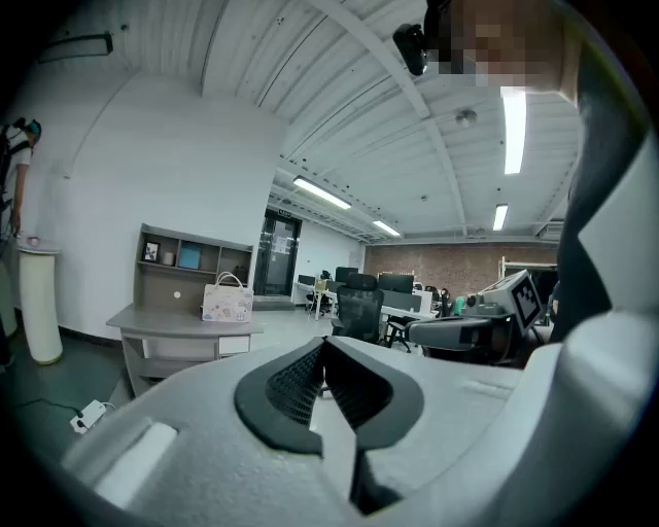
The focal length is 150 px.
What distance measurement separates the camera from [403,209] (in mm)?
3444

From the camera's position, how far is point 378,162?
6.810ft

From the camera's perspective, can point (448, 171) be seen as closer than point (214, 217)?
No

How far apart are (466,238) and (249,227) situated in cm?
538.5

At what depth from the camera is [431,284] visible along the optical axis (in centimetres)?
427.6

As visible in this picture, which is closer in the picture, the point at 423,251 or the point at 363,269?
the point at 423,251

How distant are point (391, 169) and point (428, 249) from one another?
3430 mm

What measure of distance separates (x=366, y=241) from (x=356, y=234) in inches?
21.08

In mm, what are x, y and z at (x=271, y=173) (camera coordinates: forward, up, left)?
(1429, 892, 576)

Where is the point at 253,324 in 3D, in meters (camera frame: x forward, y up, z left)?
(1.060, -0.495, 0.556)

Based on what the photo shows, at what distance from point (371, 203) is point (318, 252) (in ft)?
7.712

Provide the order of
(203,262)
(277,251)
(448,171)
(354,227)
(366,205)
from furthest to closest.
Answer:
(354,227), (277,251), (366,205), (448,171), (203,262)

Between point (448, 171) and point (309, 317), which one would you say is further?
point (309, 317)

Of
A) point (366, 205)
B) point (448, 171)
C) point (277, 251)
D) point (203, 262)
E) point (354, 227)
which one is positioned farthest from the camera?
point (354, 227)

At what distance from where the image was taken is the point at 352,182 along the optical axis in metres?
2.771

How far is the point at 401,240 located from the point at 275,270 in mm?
4279

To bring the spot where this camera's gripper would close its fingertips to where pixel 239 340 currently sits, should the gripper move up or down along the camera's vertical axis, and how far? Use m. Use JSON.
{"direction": "down", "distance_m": 0.493}

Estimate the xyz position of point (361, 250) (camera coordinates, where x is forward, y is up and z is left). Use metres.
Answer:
(5.894, 0.350, -1.344)

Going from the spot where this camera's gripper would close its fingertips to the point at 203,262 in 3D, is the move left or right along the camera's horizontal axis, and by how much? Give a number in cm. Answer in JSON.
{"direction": "left", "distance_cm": 101.8}

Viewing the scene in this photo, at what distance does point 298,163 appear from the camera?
236.8cm

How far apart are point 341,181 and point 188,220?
2582 millimetres

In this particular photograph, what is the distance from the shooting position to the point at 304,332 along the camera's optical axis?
2812 millimetres

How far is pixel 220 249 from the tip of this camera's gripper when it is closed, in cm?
127.2

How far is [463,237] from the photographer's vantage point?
12.220ft

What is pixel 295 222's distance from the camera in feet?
15.399

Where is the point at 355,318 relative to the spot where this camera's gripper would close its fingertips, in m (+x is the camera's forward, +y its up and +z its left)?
(1.425, -0.561, -0.288)

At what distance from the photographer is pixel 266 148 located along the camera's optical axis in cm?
136.6
